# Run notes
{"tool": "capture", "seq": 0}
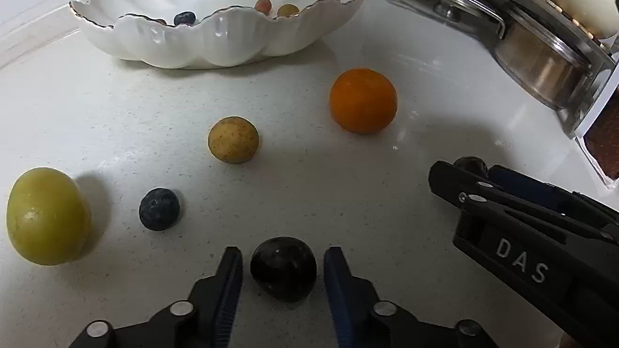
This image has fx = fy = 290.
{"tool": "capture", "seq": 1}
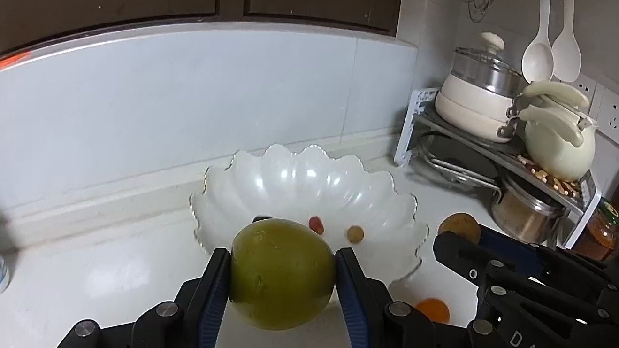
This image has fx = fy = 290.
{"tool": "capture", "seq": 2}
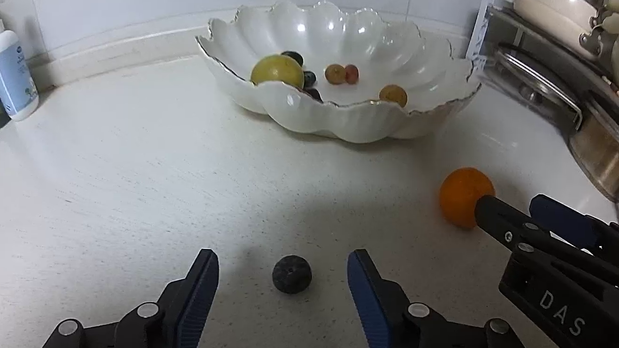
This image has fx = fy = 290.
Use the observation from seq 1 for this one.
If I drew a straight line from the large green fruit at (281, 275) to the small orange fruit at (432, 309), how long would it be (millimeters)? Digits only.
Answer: 247
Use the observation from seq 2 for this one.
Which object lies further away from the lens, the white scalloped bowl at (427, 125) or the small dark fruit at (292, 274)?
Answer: white scalloped bowl
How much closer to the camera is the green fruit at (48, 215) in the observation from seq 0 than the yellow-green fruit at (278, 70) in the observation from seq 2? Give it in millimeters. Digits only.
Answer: 140
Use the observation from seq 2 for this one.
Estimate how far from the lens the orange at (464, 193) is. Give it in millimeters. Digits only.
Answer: 170
